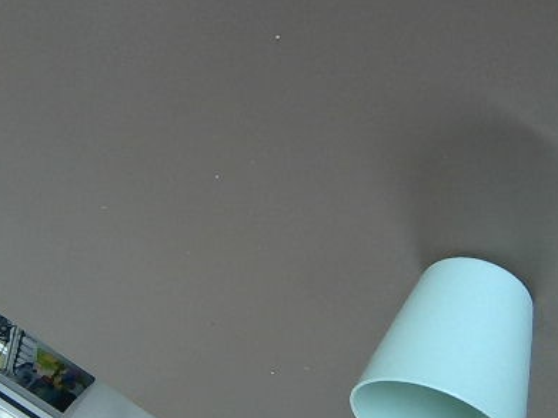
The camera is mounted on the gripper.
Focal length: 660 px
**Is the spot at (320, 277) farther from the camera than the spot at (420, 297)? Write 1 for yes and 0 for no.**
1

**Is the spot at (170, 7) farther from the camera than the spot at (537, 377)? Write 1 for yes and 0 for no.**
0

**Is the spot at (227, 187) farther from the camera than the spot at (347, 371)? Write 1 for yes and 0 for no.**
0

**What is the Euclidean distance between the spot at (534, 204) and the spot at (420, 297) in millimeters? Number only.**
68

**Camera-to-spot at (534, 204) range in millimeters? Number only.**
290

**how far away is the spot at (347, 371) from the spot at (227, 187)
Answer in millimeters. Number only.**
169

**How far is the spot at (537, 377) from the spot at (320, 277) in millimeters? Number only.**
134

